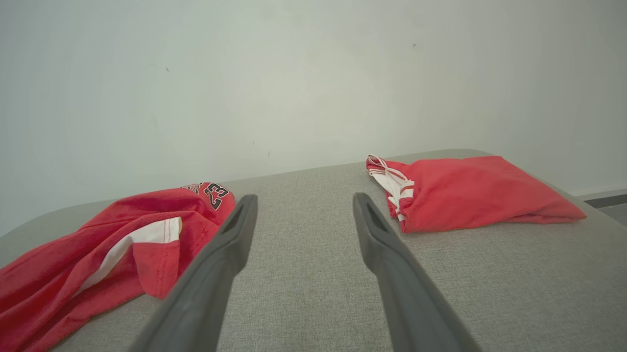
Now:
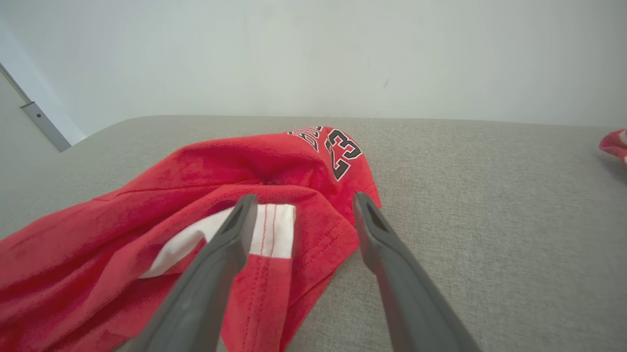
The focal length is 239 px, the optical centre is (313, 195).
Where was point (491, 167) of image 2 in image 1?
[309, 189]
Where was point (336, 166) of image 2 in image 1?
[214, 202]
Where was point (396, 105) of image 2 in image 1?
[280, 166]
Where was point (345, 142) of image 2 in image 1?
[218, 188]
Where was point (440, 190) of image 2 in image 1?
[279, 205]
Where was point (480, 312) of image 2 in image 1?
[284, 251]
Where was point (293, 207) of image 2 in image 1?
[179, 218]
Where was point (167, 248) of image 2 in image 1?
[110, 253]
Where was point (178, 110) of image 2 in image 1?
[99, 197]
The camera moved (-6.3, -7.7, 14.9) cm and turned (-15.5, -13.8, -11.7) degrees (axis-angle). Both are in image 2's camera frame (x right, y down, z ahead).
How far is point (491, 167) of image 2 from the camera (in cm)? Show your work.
Match in image 1: (309, 189)
Lens distortion: small
Without the rotation = (309, 189) rotated by (15.5, 13.8, 11.7) degrees = (377, 127)
Parallax in x = 377 - 491 = -114 px
Pixels from centre = 377 - 313 = 64 px
Depth = (focal length * move right - pixels from centre * move ahead) / parallax = (239 * (-6.3) - 64 * 14.9) / (-114) = (-1505.7 - 953.6) / (-114) = -2459.3 / (-114) = 21.6 cm
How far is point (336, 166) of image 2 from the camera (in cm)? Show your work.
Match in image 1: (214, 202)
Lens distortion: small
Without the rotation = (214, 202) rotated by (15.5, 13.8, 11.7) degrees = (281, 124)
Parallax in x = 281 - 336 = -55 px
Pixels from centre = 281 - 313 = -32 px
Depth = (focal length * move right - pixels from centre * move ahead) / parallax = (239 * (-6.3) - (-32) * 14.9) / (-55) = (-1505.7 - (-476.8)) / (-55) = -1028.9 / (-55) = 18.7 cm
